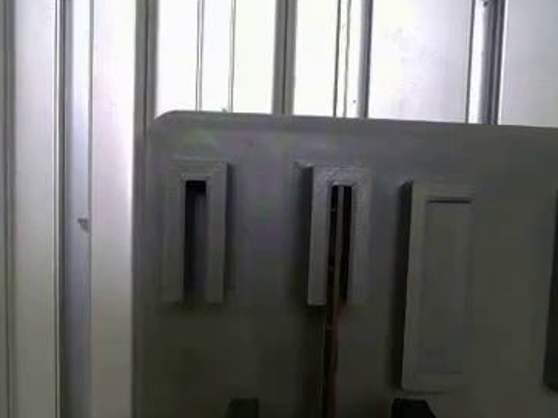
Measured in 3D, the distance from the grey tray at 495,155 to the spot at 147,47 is 103 millimeters.
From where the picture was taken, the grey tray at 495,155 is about 173 millimeters away.
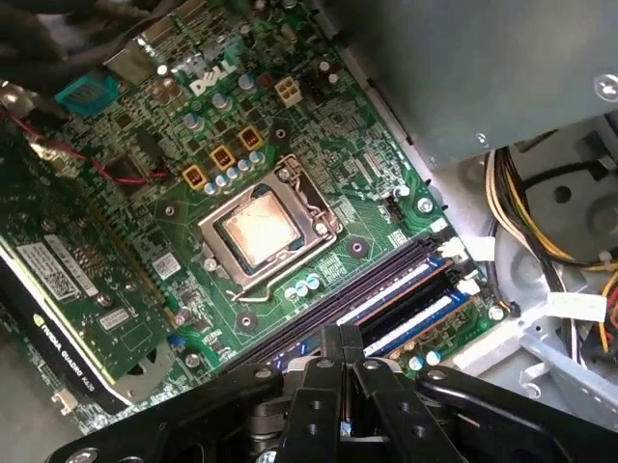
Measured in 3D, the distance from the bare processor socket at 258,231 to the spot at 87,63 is 107 millimeters.
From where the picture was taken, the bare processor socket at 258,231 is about 207 millimeters away.
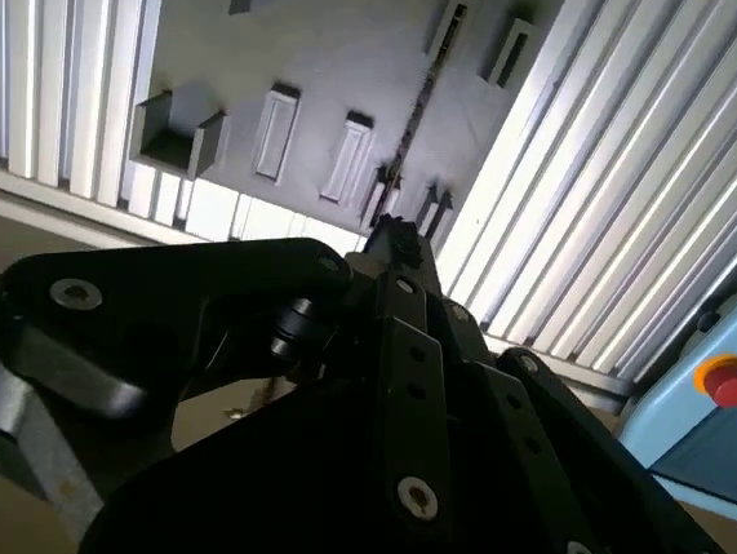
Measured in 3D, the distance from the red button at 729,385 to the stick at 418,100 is 280 millimeters.
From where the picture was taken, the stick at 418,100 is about 302 millimeters away.
